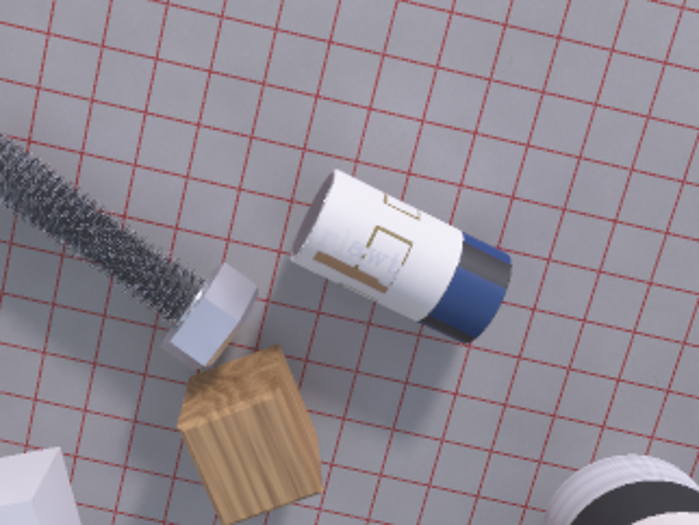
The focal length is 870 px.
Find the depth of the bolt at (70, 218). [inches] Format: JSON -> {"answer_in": 8.3}
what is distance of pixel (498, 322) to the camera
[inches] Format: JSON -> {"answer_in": 9.7}
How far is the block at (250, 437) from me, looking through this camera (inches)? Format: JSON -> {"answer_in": 8.3}
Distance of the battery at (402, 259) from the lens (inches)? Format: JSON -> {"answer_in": 8.4}
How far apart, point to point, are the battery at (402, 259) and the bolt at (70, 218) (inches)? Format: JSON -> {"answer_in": 3.2}
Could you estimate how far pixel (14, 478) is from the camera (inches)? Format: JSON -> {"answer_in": 9.0}
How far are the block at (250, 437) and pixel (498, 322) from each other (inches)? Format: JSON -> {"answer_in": 3.1}
